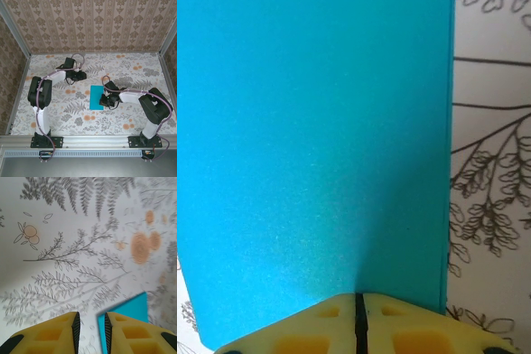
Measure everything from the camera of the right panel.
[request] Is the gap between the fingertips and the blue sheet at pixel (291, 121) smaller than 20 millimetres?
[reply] no
